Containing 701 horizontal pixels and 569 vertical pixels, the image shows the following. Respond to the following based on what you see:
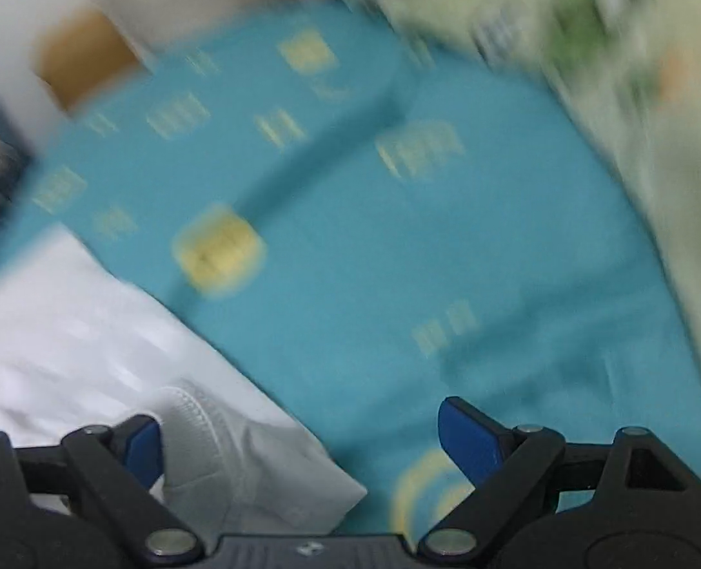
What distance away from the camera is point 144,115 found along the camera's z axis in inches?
26.24

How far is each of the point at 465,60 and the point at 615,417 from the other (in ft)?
1.398

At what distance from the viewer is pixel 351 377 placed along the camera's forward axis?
0.255m

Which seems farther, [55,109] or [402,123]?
[55,109]

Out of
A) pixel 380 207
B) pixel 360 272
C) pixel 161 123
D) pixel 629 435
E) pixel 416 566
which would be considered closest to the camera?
pixel 416 566

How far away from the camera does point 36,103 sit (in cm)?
101.9

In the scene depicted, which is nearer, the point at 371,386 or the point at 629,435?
the point at 629,435

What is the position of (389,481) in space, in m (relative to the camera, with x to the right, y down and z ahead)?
(0.019, 0.093, 0.213)

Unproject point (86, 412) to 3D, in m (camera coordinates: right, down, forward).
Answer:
(-0.166, 0.082, 0.264)

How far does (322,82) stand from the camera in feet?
1.832

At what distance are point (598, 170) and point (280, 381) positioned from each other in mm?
278

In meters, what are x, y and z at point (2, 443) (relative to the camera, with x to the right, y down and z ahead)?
(-0.066, 0.031, 0.070)

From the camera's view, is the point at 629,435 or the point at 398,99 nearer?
the point at 629,435

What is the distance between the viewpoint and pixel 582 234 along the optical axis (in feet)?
0.969

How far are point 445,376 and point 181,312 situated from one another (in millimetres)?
191

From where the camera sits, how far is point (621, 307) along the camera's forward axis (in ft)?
0.819

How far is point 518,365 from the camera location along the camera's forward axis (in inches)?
9.48

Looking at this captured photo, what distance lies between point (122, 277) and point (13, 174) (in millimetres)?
824

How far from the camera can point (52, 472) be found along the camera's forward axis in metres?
0.076

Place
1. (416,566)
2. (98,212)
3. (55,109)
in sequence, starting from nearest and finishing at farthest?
1. (416,566)
2. (98,212)
3. (55,109)

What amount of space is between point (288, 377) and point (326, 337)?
3.5cm

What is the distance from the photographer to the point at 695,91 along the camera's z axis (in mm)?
198

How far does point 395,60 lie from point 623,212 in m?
0.363
